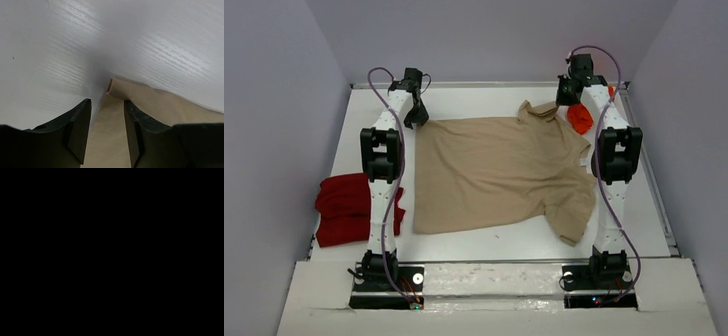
With respect to the gripper, is the tan cloth seen at x=157, y=105 located on the left or on the right?

right

